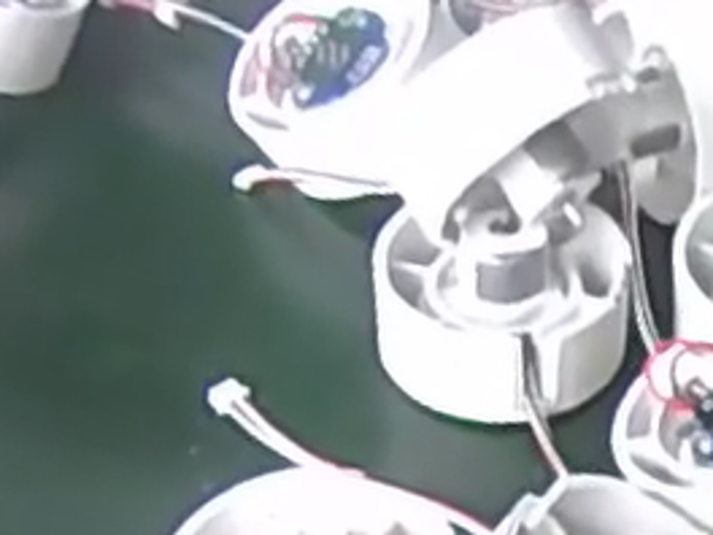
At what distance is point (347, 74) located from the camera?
430 millimetres

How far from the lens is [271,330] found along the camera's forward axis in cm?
43.0

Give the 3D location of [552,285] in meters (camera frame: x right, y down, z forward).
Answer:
(0.042, 0.004, 0.392)

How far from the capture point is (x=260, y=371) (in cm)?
41.9

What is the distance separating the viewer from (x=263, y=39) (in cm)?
44.8

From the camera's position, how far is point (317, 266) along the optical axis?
44.1 centimetres

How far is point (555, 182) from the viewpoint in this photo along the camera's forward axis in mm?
372

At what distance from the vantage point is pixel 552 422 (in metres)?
0.378

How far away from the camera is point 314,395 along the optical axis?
41.5 cm

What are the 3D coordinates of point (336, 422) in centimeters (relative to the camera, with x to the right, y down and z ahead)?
(-0.4, 3.5, 41.4)

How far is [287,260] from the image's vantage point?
44.3 cm
